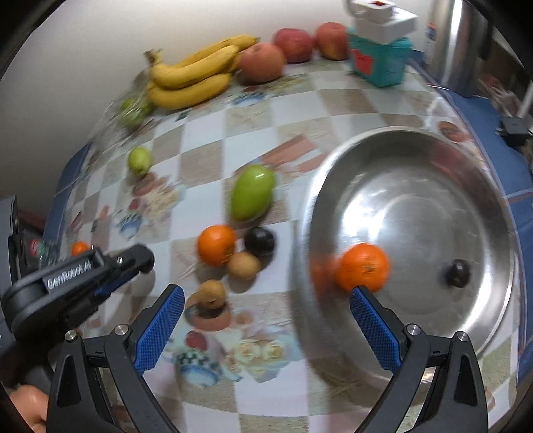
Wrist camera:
Q1. Please work out how wide the small dark fruit located at (260, 241) is. [centimetres] Number only.
A1. 2.7

Q2. The green mango located at (252, 190) — real length? [centimetres] Number only.
A2. 5.0

Q3. What distance separates the orange located at (365, 265) from the camera? [centimetres] Number only.
A3. 12.7

Q4. Not the length, the width: how wide is the green mango located at (252, 190)? [centimetres] Number only.
A4. 3.5

Q5. Please estimate how far the green mango located at (252, 190) lies from the small dark fruit located at (260, 241). [centimetres] Number only.
A5. 4.3

